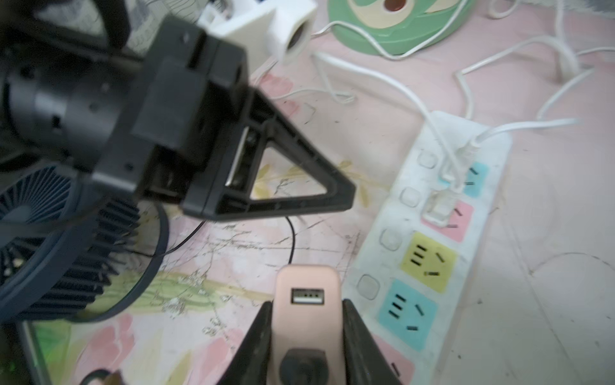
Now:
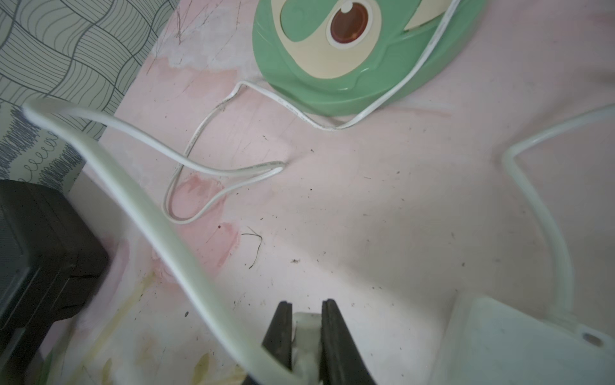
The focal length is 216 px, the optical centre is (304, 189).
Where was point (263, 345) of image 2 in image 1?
on the gripper
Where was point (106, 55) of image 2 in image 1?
out of view
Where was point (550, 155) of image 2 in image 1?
[481, 87]
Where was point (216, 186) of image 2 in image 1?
[283, 83]
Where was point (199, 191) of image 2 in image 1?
[269, 85]
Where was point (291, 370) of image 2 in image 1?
moved
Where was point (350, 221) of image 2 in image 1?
[372, 107]
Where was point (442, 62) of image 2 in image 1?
[437, 35]
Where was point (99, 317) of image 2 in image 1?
hidden
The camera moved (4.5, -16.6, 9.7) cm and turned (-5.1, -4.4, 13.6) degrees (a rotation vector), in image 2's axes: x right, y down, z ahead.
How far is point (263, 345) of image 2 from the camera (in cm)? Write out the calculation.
In image 1: it moves with the camera, so can't triangulate
Depth by eye ≈ 7.1 cm
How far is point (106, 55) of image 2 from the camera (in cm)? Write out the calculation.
In image 1: out of view, so can't triangulate
Depth by eye ≈ 33.1 cm
